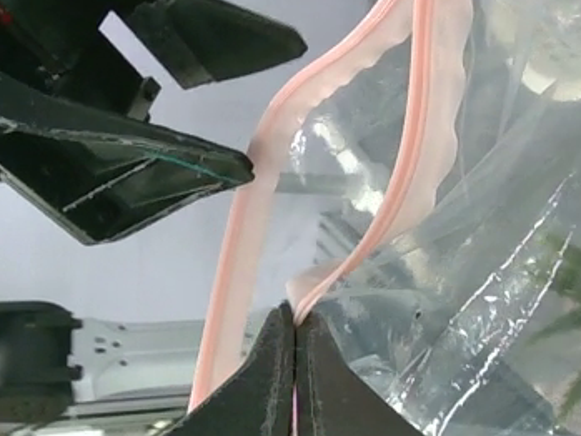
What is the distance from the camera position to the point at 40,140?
0.250 meters

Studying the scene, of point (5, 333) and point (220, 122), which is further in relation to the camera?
point (220, 122)

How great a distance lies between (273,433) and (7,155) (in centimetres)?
19.8

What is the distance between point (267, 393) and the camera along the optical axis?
0.308 ft

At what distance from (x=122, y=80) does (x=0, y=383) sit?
13.22 inches

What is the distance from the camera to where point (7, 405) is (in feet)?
1.749

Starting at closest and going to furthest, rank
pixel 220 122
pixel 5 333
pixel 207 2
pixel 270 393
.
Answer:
pixel 270 393
pixel 207 2
pixel 5 333
pixel 220 122

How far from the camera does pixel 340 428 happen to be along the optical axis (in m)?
0.081

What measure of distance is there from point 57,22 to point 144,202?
0.281ft

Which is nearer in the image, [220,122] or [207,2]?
[207,2]

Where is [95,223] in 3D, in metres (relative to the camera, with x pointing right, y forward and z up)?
(-0.080, 0.269, -0.003)

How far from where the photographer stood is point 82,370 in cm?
56.2

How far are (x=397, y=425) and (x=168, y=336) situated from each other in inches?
21.18

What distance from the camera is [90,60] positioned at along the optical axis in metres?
0.297

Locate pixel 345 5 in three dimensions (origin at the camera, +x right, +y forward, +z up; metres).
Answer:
(0.072, 0.858, 0.278)

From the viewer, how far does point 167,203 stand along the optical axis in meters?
0.264

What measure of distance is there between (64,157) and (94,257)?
24.47 inches

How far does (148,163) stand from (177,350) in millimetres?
378

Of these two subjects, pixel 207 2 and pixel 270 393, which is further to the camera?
pixel 207 2

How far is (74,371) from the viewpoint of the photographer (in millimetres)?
559

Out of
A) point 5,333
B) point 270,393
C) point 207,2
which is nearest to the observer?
point 270,393

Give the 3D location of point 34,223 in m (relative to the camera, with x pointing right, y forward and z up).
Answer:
(-0.311, 0.797, -0.007)

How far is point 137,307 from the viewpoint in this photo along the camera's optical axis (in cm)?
90.6
